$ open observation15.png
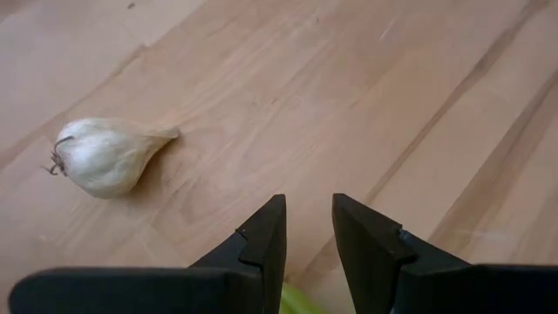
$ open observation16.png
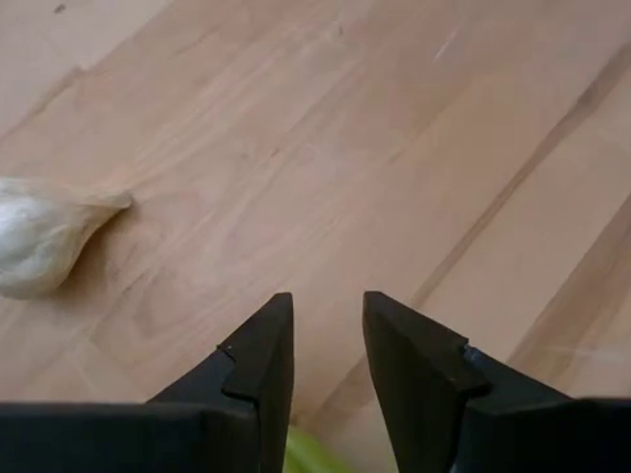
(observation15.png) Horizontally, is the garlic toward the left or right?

Left

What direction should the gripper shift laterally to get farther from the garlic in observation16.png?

Right

